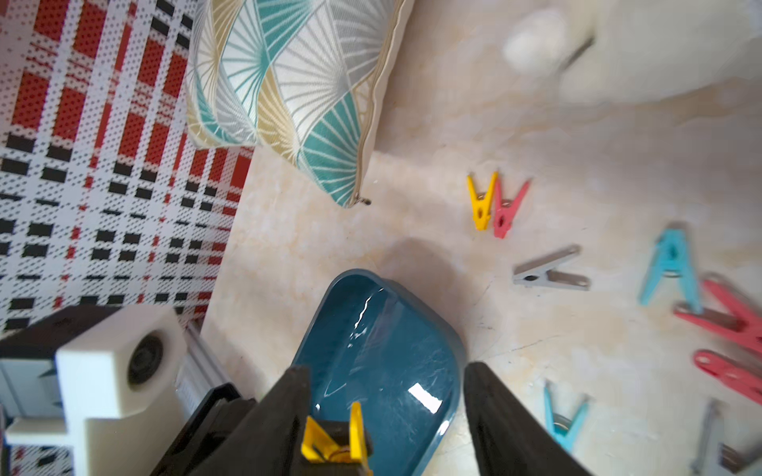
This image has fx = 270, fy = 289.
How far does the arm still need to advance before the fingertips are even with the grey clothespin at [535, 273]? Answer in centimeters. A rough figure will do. 14 centimeters
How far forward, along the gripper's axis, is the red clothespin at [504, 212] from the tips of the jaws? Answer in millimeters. 176 millimeters
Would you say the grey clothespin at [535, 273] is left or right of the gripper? right
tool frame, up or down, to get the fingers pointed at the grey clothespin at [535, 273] down
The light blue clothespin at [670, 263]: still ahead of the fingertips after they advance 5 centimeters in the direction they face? yes
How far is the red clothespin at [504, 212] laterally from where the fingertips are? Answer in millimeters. right by 110 millimeters
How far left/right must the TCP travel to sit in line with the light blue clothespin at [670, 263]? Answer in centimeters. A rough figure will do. right by 20 centimeters
